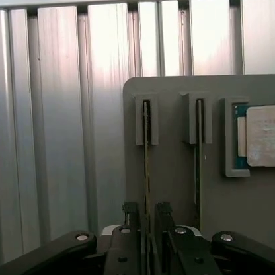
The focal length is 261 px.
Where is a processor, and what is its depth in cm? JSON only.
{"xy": [272, 135], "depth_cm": 18.3}
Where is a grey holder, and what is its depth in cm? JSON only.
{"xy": [174, 184], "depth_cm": 19.9}
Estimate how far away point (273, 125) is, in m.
0.182
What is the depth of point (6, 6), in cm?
20.5
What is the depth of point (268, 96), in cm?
19.6
